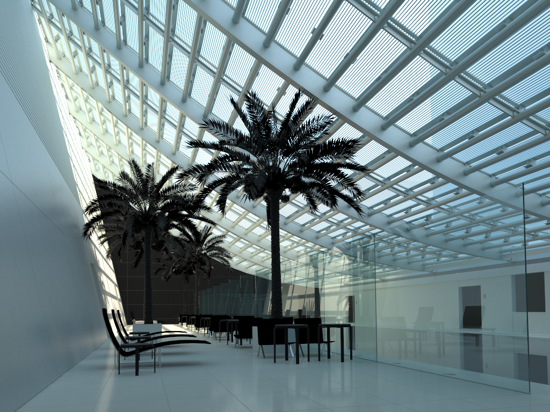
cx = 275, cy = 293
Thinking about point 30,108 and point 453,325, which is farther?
point 30,108

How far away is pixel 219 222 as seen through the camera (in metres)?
30.1

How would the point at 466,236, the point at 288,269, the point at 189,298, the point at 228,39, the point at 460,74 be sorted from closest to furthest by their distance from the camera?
the point at 466,236
the point at 460,74
the point at 228,39
the point at 288,269
the point at 189,298

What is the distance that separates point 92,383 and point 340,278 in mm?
6343

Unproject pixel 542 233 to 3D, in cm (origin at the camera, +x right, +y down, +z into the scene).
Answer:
(1053, -236, 1845)

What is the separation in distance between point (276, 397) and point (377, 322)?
436 cm

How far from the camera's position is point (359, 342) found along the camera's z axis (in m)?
9.47

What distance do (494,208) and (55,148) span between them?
46.2 ft

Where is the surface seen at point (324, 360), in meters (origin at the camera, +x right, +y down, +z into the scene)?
(1.05, 1.43, 9.90)

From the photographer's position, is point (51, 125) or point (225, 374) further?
point (51, 125)

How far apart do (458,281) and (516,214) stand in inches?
56.0

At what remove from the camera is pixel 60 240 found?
11637 millimetres

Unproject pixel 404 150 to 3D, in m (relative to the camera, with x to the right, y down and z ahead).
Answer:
(3.63, -4.02, 13.17)

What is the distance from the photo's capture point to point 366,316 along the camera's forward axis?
376 inches

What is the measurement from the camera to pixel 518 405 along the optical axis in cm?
513

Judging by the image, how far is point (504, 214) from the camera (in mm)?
6194

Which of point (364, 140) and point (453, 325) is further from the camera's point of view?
point (364, 140)

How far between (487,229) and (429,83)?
20.6 ft

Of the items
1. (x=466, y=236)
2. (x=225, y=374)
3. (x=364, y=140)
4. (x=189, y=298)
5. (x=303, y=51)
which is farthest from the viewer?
(x=189, y=298)

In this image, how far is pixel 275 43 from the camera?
1237 centimetres

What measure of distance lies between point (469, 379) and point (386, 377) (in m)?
1.19

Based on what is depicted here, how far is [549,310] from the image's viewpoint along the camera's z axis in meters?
19.7

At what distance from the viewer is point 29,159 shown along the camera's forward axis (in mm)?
9884
